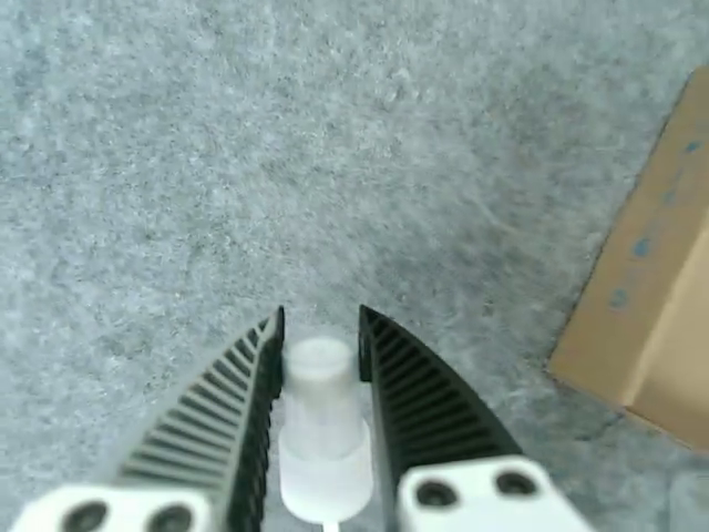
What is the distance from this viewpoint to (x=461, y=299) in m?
0.20

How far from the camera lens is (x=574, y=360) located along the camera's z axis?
0.20 meters

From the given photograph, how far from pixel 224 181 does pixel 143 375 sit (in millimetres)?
85

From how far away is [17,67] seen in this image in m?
0.19

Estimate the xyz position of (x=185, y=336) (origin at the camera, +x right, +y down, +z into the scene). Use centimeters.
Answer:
(-6.8, 2.7, 20.3)

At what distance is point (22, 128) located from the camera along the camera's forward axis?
19.2 centimetres

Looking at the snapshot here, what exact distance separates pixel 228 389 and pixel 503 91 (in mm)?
167

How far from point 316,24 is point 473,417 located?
0.17 metres

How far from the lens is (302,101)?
20.0 cm

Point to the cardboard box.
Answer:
(654, 311)

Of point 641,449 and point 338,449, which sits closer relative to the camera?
point 338,449

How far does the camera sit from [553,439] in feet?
0.70

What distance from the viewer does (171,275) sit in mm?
201

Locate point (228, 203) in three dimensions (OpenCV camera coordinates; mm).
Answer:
(-49, -26, 197)

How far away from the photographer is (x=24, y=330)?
20.0 cm

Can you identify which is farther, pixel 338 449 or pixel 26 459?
pixel 26 459

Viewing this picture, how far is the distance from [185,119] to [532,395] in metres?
0.18
